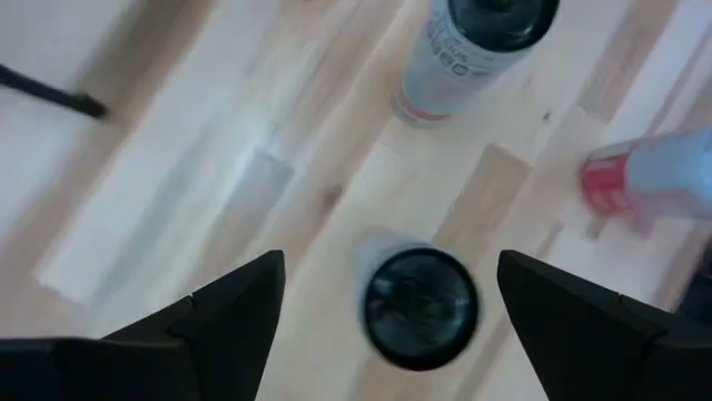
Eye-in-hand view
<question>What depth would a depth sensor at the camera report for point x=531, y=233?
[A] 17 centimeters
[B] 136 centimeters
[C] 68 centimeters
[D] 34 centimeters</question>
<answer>D</answer>
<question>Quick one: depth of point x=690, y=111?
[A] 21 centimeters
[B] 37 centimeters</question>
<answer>B</answer>
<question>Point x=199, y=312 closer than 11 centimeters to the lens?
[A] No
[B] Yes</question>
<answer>B</answer>
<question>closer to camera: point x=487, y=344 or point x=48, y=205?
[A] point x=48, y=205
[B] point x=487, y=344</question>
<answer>A</answer>
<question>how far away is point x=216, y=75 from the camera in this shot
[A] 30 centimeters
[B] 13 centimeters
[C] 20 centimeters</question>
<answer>A</answer>
